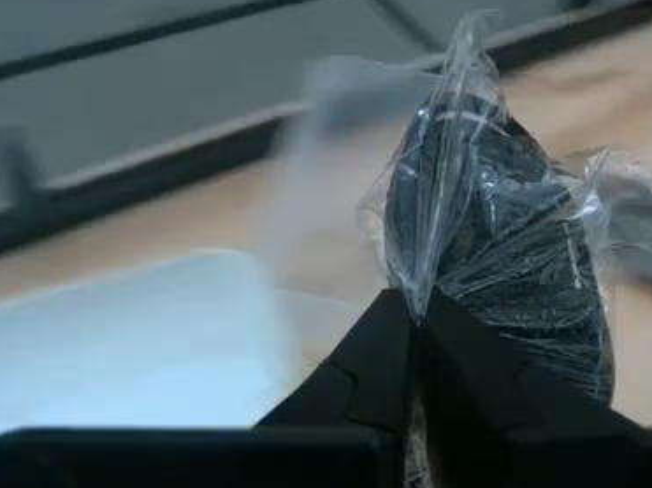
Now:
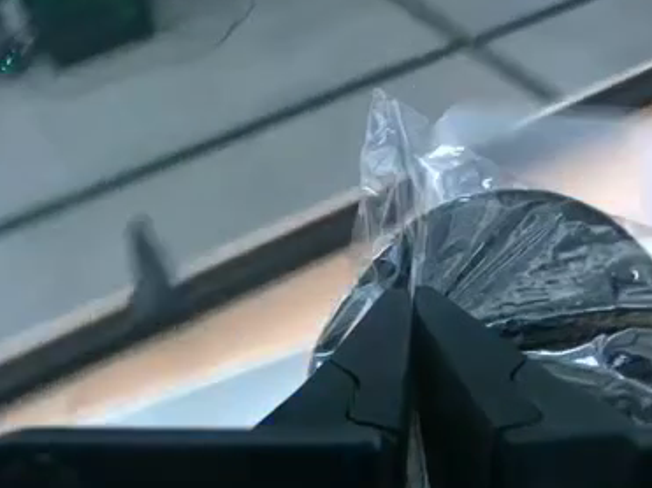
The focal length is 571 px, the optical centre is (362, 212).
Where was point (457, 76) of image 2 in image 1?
[347, 14]
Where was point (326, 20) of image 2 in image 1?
out of view
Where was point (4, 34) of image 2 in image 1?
out of view
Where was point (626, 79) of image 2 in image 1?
[488, 47]
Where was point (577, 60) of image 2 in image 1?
[461, 16]
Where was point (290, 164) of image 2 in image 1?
[167, 85]
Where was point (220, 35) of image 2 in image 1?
out of view
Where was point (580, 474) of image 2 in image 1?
on the gripper
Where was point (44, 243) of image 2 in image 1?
out of view
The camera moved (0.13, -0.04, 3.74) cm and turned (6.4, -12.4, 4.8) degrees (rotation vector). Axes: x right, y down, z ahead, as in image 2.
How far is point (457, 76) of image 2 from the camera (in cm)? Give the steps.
Same point in image 1: (347, 14)
Lens distortion: small
Corrected for the turn = (347, 14) rotated by (-6.4, 12.4, -4.8) degrees = (457, 78)
Parallax in y = 78 - 76 = 2 px, too small to triangulate
Estimated depth ≈ 212.9 cm
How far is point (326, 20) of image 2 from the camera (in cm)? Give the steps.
Same point in image 1: out of view, so can't triangulate
Estimated depth ≈ 258.0 cm
